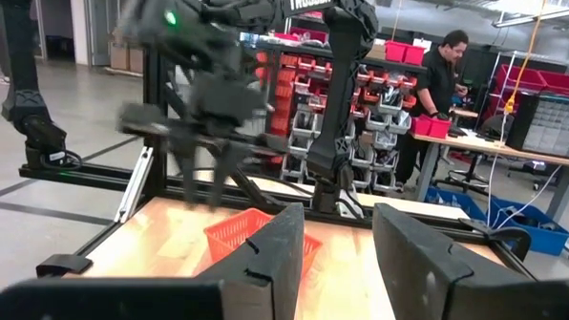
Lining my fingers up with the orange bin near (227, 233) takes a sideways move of 0.138 metres left.
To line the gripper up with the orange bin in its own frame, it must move 0.223 metres down.
